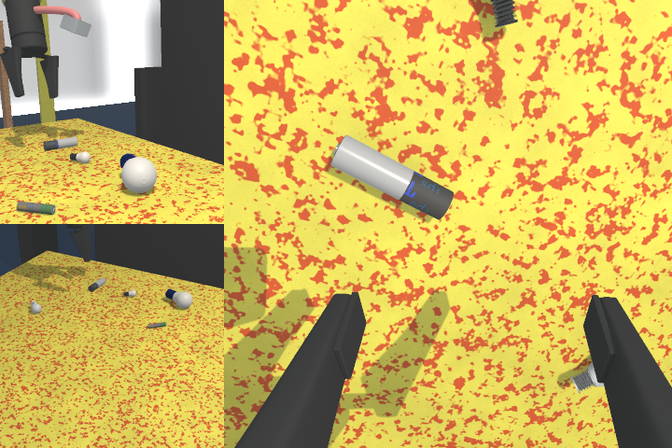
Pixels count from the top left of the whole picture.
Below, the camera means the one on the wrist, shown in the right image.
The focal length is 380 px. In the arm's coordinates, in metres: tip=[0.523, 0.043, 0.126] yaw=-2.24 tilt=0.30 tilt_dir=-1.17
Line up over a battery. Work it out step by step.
Battery: pixel (391, 177)
Going straight down, the gripper lands at: (450, 204)
Offset right in the picture ≈ -0.032 m
Offset up in the picture ≈ 0.023 m
Picture right, in the arm's axes = (cos(yaw), sin(yaw)) = (cos(-2.24), sin(-2.24)) = (-0.620, -0.784)
Picture up, in the arm's axes = (-sin(yaw), cos(yaw)) = (0.784, -0.620)
Move = offset right × picture right + offset up × picture up = -0.032 × (-0.620, -0.784) + 0.023 × (0.784, -0.620) = (0.038, 0.011) m
Goal = tip + move = (0.523, 0.043) + (0.038, 0.011) = (0.561, 0.054) m
Distance to move = √(0.038² + 0.011²) = 0.040 m
Already lined up (within 0.02 m)? 0.040 ≥ 0.02, so no
